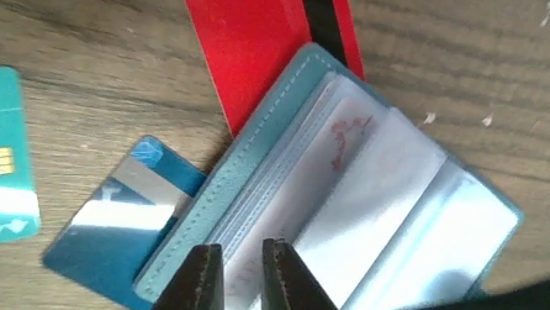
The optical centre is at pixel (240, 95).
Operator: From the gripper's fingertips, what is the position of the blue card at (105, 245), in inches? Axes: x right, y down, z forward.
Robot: [-1.8, 0.6, 2.5]
